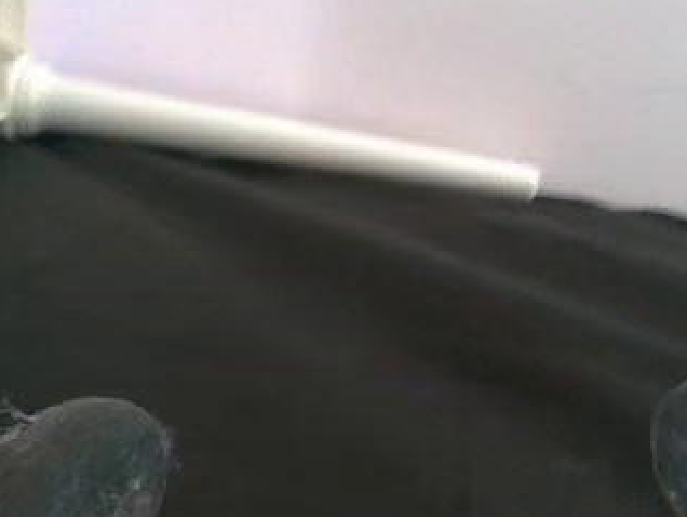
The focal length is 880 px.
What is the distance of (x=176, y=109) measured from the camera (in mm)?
602

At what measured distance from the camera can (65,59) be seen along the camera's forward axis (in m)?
0.59

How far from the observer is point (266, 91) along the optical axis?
604 mm

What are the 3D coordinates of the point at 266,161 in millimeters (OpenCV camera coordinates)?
(-53, -66, 615)

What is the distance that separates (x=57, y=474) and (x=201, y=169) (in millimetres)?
524

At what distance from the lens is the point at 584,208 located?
0.64 m

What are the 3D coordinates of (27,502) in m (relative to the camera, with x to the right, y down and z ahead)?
(-0.026, 0.020, 0.070)

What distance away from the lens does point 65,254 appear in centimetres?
43.3

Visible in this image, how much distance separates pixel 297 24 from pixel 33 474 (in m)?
0.55

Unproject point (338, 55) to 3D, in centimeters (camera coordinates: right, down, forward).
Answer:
(-0.4, -13.4, 59.7)

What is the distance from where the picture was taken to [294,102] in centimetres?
60.7

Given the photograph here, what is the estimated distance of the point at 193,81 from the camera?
23.63 inches

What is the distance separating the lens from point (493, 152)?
622mm

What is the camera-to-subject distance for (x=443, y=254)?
523mm
